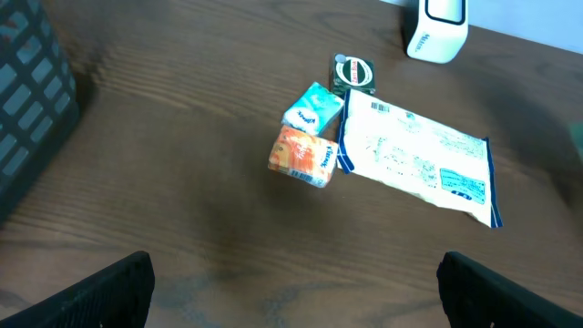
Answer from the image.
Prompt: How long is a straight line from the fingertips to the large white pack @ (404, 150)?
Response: Approx. 30.3cm

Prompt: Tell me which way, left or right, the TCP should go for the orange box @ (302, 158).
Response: Right

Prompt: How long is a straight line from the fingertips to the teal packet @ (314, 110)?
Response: Approx. 29.7cm

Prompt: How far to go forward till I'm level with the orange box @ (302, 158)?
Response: Approx. 24.1cm

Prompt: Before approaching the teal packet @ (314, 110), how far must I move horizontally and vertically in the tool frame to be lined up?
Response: Right by 2.6cm, then down by 3.2cm

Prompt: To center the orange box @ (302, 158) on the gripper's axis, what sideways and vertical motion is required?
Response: Right by 1.1cm, then down by 7.3cm

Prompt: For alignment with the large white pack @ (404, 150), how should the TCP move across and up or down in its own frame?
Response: Right by 13.5cm, then down by 7.2cm

